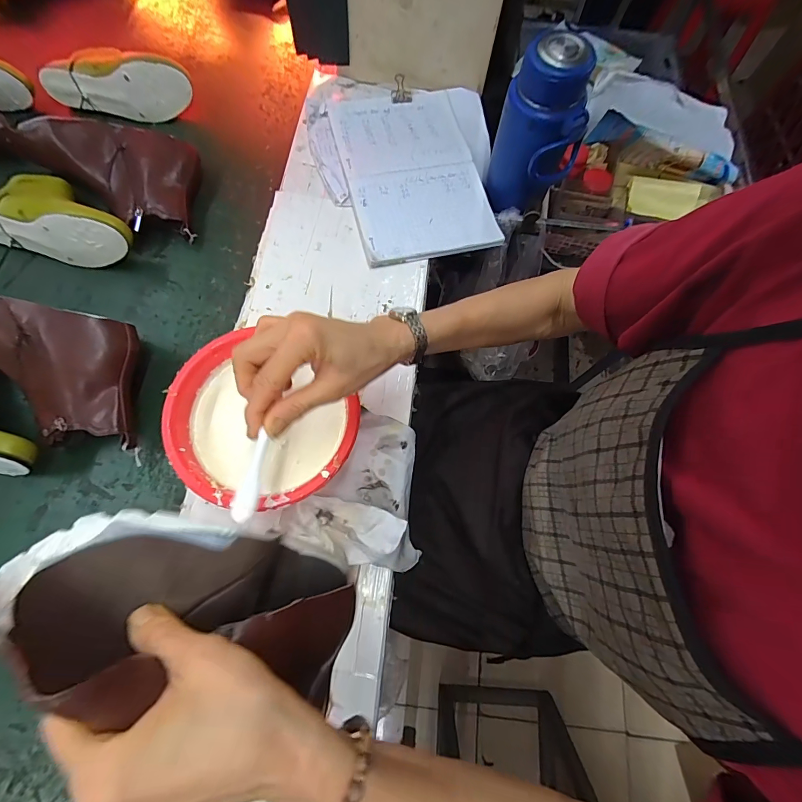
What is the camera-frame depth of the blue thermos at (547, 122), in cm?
50.1
